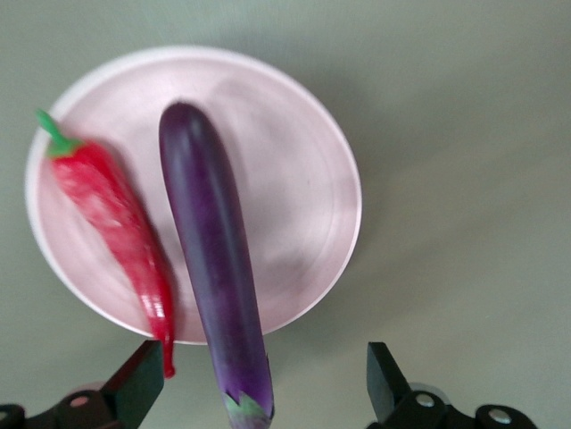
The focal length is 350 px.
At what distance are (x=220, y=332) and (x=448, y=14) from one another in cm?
23.0

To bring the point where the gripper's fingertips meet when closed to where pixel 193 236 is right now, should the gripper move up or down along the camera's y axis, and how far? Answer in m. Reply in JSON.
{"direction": "up", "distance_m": 0.053}

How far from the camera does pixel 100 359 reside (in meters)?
0.284

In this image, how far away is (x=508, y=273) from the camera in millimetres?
299

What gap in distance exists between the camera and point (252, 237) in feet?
0.803

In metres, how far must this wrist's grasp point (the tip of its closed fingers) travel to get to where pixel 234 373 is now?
0.058

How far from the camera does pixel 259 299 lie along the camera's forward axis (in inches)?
10.32

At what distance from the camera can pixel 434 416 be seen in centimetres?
9.6

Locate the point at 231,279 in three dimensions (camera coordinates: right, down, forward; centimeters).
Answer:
(-3.0, 3.2, 18.4)

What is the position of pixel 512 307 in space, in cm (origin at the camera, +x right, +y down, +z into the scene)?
(20.7, 8.3, 31.7)

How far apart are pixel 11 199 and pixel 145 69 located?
0.129 meters

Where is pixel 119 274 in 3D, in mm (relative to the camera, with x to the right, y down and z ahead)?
(-115, 38, 235)

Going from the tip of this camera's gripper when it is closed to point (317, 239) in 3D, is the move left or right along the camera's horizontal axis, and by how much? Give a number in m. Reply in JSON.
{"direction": "right", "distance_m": 0.031}

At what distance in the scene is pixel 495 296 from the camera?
30.8 cm

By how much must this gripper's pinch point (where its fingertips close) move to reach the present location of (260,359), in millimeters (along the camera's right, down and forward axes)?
(-7, 25, 48)

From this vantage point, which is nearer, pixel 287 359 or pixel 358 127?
pixel 358 127

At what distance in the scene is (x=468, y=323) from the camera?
31.9 cm

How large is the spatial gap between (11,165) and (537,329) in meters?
0.453

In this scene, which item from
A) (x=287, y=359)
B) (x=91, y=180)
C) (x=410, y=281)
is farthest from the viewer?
(x=287, y=359)

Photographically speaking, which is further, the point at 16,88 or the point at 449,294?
the point at 449,294

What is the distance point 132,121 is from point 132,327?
5.45 inches

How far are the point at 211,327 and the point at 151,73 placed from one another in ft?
0.470

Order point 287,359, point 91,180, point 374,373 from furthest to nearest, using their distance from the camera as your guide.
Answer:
point 287,359, point 91,180, point 374,373

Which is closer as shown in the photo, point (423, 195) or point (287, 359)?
point (423, 195)

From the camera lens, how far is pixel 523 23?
21.3 cm

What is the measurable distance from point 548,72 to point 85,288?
0.337 meters

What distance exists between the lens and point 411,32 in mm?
207
